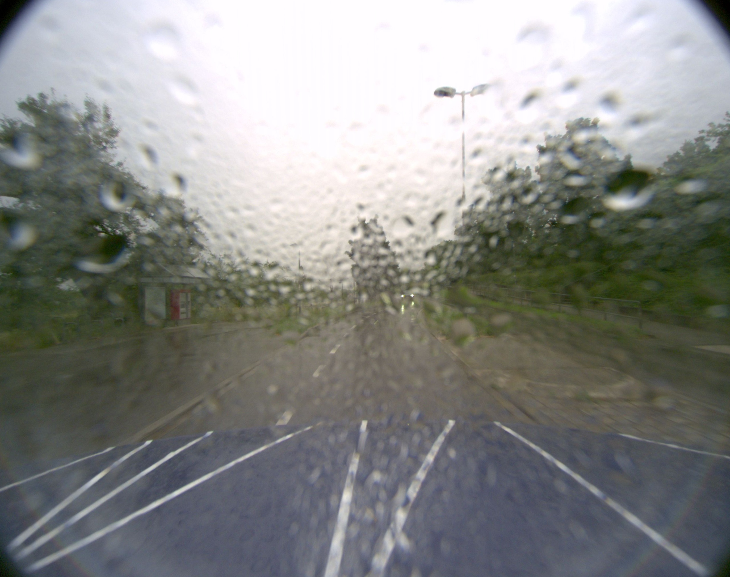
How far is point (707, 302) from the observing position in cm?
848

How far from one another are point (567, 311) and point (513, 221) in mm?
18712

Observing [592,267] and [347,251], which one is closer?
[592,267]

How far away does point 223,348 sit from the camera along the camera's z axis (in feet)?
25.3

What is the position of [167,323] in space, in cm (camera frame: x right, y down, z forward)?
(-986, 173, 1288)

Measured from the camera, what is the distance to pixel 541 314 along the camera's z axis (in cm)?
1248

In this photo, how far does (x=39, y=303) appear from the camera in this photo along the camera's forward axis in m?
16.7

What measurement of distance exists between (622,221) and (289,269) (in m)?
29.3

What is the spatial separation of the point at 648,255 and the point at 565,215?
712 cm

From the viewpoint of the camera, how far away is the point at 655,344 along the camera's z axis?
7084 millimetres

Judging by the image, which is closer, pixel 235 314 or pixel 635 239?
pixel 635 239

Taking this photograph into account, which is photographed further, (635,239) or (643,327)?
(635,239)

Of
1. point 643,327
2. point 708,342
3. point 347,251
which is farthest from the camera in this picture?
point 347,251

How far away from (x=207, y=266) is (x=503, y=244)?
29.0m

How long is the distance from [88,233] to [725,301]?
25.5m

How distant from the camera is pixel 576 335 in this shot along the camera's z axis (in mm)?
10125

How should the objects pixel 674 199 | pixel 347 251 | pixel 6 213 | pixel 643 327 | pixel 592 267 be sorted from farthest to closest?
pixel 347 251
pixel 592 267
pixel 6 213
pixel 674 199
pixel 643 327

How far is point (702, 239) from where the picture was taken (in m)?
10.1

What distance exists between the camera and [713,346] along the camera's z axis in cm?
663

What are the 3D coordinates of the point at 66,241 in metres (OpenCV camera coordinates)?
(-10.95, -1.73, 9.51)

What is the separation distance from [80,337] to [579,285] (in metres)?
25.9

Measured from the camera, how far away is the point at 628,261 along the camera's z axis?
13267mm

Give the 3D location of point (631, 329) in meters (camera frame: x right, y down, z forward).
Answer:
(8.34, 1.30, 8.05)
